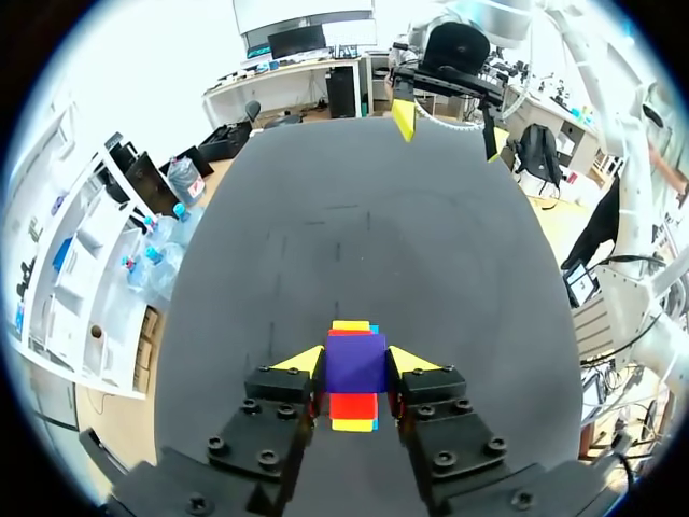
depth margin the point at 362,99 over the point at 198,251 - 1601 mm
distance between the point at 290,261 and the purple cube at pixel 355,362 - 245 mm
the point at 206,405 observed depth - 215 mm
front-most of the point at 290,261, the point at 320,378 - the point at 320,378
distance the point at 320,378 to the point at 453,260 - 272 mm
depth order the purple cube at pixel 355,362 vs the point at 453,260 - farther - the point at 453,260
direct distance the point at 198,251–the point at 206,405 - 268 mm
